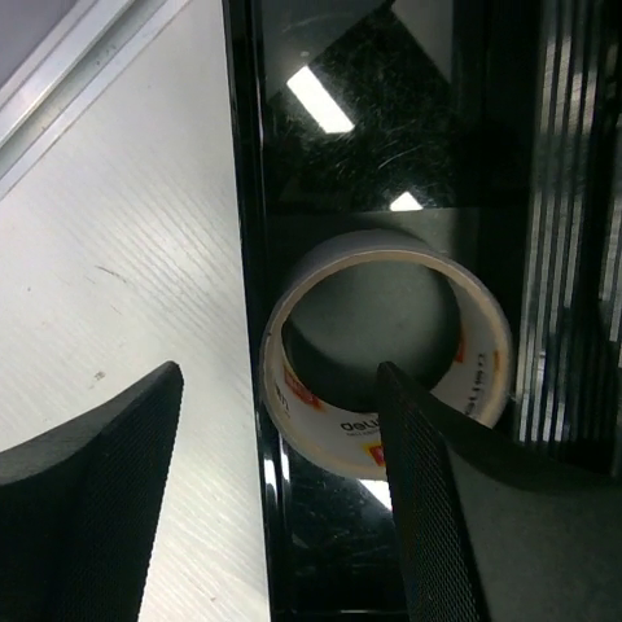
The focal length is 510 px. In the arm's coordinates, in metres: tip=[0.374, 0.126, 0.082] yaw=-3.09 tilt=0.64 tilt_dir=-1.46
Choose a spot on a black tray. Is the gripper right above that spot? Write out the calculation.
Black tray: at (358, 117)
Where the gripper would land: (280, 366)
Offset right in the picture ≈ 0.028 m
Offset up in the picture ≈ 0.089 m
Picture right, in the arm's axes = (cos(yaw), sin(yaw)) = (cos(-3.09), sin(-3.09)) = (-0.999, -0.052)
Picture up, in the arm's axes = (-sin(yaw), cos(yaw)) = (0.052, -0.999)
Move = offset right * picture right + offset up * picture up = 0.028 * (-0.999, -0.052) + 0.089 * (0.052, -0.999) = (-0.023, -0.090) m
Target = tip + move = (0.374, 0.126) + (-0.023, -0.090) = (0.351, 0.036) m
Length of the move = sqrt((-0.023)^2 + (-0.090)^2) = 0.093 m
Lined up (within 0.02 m)? 0.093 >= 0.02, so no
